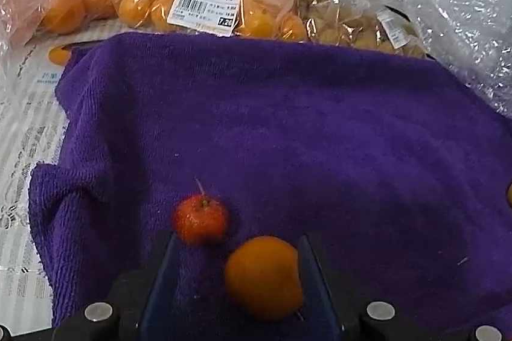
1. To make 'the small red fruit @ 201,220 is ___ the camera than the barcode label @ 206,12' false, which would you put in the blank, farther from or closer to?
farther from
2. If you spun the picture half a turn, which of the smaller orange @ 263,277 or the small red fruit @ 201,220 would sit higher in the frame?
the smaller orange
